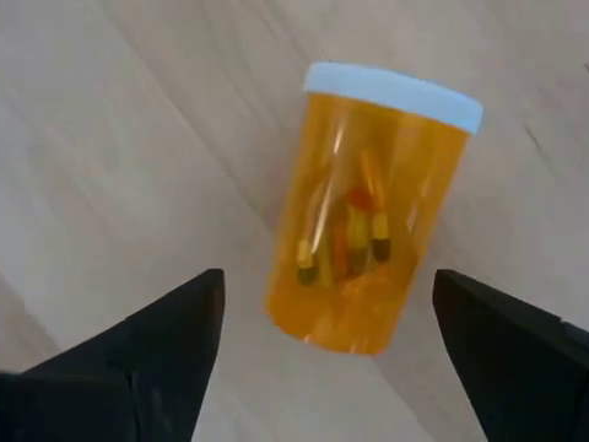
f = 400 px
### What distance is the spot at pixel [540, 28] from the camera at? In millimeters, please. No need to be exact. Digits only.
114

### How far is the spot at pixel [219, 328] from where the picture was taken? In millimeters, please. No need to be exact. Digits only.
97

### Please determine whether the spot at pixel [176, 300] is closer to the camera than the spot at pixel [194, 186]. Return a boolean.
true

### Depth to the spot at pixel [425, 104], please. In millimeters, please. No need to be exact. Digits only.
103

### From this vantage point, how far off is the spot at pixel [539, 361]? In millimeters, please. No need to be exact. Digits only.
70

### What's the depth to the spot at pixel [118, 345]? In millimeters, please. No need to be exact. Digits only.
63

